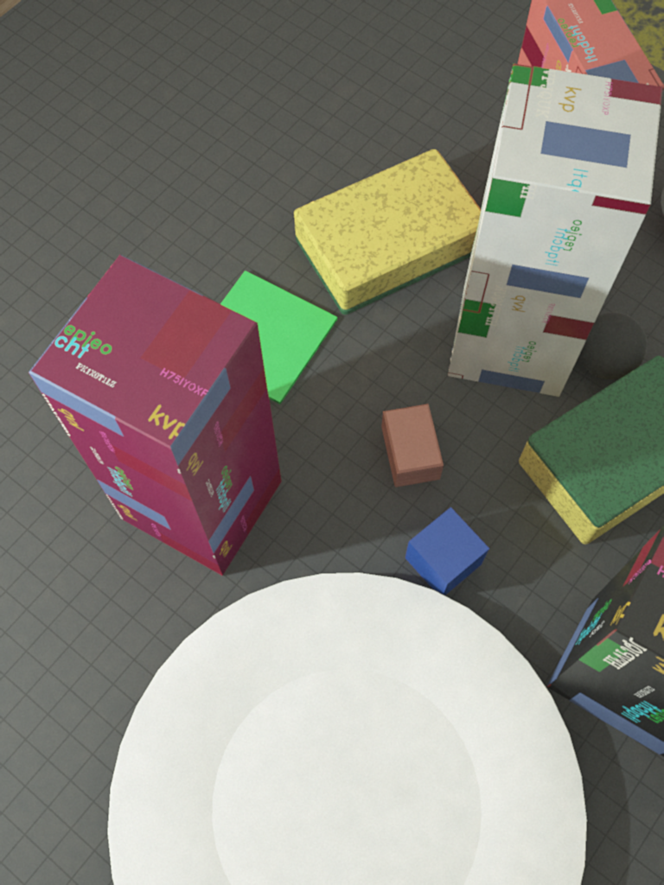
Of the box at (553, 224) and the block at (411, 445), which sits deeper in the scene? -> the block
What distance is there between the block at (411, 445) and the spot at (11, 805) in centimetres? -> about 30.5 cm
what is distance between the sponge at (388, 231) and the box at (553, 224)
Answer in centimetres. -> about 18.7 cm
